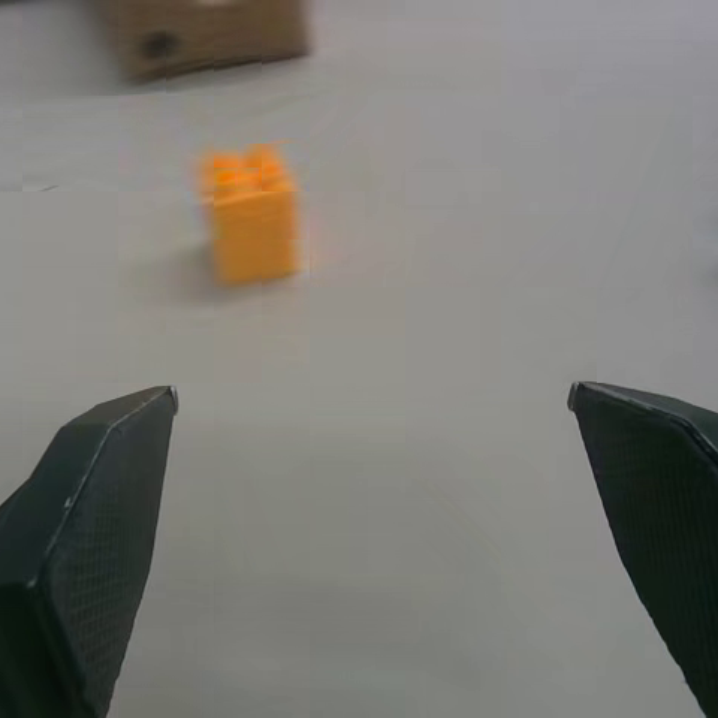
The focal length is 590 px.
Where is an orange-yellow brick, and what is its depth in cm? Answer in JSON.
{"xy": [247, 190], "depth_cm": 21.0}
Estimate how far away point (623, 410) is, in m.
0.09
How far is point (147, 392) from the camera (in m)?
0.09
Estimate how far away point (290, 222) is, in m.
0.22
